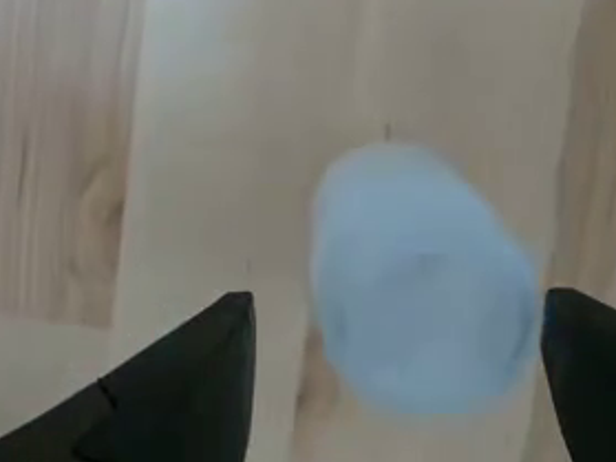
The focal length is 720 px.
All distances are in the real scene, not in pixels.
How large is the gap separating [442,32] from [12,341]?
11.7cm

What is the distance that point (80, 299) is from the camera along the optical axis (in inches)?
6.37

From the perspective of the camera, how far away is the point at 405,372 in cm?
9.5

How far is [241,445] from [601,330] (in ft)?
0.16

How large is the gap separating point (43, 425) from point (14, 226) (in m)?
0.10

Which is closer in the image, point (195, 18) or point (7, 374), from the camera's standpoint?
point (195, 18)

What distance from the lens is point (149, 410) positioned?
0.07 m

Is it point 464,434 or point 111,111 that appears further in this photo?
point 464,434

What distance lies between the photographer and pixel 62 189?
0.509ft

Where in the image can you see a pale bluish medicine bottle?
[420, 286]

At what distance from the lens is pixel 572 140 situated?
0.16 metres

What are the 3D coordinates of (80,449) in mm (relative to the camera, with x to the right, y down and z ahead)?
(-19, 19, 62)

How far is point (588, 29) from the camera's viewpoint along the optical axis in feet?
0.49

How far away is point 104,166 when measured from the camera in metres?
0.15

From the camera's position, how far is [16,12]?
0.14 meters

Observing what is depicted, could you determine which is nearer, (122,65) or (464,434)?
(122,65)

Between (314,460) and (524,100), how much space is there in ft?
0.32

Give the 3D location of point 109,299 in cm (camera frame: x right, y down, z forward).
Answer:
(-4.4, 1.5, 16.2)
